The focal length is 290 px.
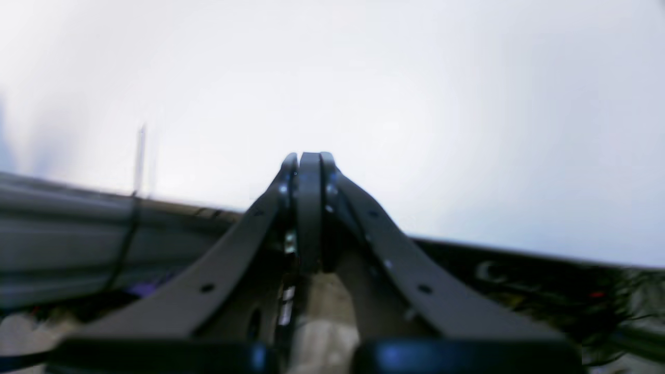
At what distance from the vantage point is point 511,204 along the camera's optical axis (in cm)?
17.1

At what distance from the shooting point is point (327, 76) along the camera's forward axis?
0.641 ft

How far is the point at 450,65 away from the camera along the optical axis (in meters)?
0.19

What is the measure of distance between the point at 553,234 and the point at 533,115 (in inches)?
2.89

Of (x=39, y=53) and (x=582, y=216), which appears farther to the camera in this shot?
(x=39, y=53)

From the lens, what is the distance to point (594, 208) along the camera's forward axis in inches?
6.52

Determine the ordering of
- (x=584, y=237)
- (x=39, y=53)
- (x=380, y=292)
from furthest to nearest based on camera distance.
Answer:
(x=39, y=53)
(x=584, y=237)
(x=380, y=292)

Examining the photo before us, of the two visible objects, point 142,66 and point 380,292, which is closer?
point 380,292

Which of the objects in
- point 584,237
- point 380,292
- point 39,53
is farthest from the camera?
point 39,53

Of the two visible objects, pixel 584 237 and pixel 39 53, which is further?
pixel 39 53

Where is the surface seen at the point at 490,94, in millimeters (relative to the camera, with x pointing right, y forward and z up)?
(101, 183, 60)

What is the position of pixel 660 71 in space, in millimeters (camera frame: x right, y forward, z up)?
(204, 172, 72)

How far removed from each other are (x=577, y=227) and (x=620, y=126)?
0.225 feet

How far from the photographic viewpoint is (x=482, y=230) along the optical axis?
17.0 centimetres

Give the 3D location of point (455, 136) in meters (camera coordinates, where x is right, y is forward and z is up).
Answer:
(0.078, 0.181, 0.032)

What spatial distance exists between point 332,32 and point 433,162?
0.12 m

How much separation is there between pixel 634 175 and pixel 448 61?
0.13 m

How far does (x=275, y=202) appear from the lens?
89 mm

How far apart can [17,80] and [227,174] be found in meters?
0.21

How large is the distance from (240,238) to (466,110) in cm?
16.6

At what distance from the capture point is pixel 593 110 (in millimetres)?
174

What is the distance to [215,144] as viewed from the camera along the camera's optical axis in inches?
7.74

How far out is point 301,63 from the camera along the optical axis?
20.0 centimetres
